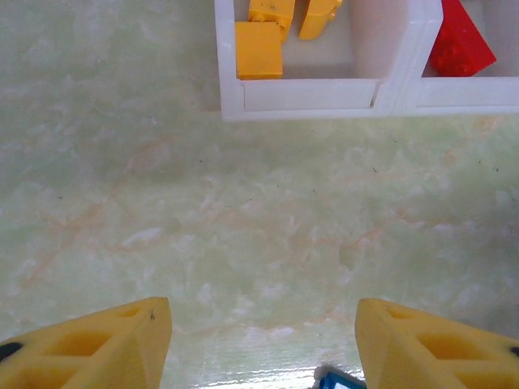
**Question:** Distance from the jaw tips to the containers at pixel <308, 96> along the approach axis (inches)? Round it.
**Answer:** ~6 inches

**Question:** Give the horizontal offset in the image from the fingertips to the containers at pixel <308, 96>. Answer in inches. Round it.
**Answer:** right by 1 inch

**Question:** How far above or below the gripper's pointing line does the containers at pixel <308, 96> sit in the in-hand camera (inches)? Round it.
**Answer:** up by 1 inch

